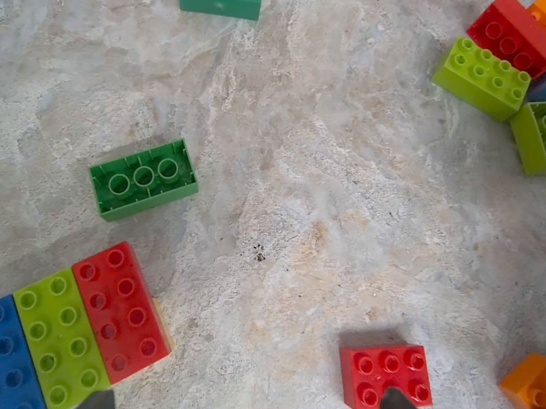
> After a vertical flip of this frame, where would the dark green brick located at x=139, y=182 appear: right or left?
A) left
B) right
A)
> Were this image turned on its side counterclockwise, would the red lego brick located at x=128, y=329 be shown below or above the small orange brick located at x=540, y=390?
A) below
B) above
A)
> If you cut the photo in half but wanted to keep the dark green brick located at x=139, y=182, which half would you throw away, right or left?
A) left
B) right
B)
> A crop window starts centred on the image; to move it farther from the small orange brick located at x=540, y=390, should it slide right or left?
A) left
B) right
A)
